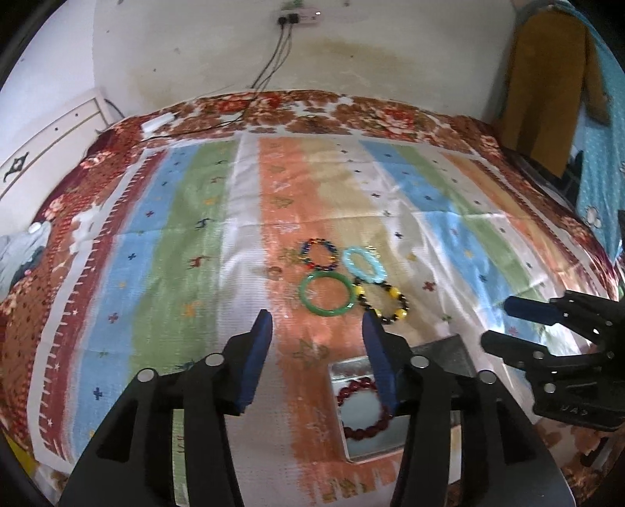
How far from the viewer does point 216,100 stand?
2.603 feet

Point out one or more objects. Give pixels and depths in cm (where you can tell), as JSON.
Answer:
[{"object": "pale blue bead bracelet", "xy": [364, 264]}, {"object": "metal tin", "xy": [438, 351], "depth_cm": 19.4}, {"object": "striped bedspread", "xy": [195, 234], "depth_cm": 35.8}, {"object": "multicoloured bead bracelet", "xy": [320, 254]}, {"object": "green bangle", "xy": [327, 293]}, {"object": "black-and-yellow bead bracelet", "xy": [385, 302]}]

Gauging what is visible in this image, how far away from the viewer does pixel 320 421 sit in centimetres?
20.1

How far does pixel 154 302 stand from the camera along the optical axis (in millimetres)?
266

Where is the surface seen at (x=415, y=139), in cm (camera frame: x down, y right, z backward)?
(-47.1, 39.5, -81.6)

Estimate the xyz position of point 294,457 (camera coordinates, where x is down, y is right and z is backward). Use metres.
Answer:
(0.190, -0.021, -0.169)

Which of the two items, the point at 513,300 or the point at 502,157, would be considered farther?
the point at 502,157

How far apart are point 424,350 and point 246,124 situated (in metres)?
0.833

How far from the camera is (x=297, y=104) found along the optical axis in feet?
2.715

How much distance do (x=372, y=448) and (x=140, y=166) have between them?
2.611 ft

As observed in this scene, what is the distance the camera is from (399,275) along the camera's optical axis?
0.345m

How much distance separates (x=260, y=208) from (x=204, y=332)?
0.250m

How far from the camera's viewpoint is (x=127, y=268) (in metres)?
0.295

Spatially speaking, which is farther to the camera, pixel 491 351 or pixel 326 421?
pixel 326 421

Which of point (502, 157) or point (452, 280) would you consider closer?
point (452, 280)

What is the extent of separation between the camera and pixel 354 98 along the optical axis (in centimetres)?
86.4

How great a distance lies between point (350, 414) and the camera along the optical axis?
0.206 m

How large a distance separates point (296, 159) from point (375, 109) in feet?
1.845
